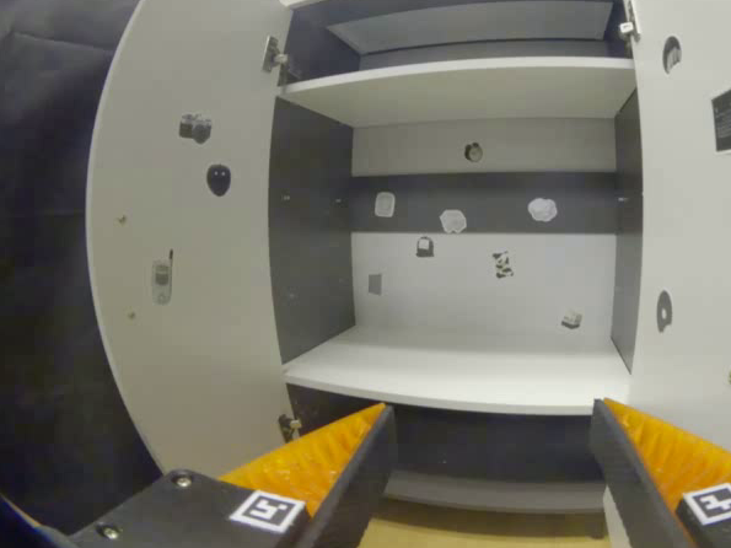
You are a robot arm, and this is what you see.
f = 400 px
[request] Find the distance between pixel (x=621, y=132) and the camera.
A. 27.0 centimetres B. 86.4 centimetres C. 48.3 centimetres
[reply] C
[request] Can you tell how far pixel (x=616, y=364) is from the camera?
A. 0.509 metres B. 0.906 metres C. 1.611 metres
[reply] A
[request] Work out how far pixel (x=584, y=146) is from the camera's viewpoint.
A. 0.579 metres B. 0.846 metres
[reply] A
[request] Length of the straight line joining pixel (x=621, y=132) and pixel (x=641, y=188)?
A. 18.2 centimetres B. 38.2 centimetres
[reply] A
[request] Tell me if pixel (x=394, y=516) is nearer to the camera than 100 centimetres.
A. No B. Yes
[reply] B
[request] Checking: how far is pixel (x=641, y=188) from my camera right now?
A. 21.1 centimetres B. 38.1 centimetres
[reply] B
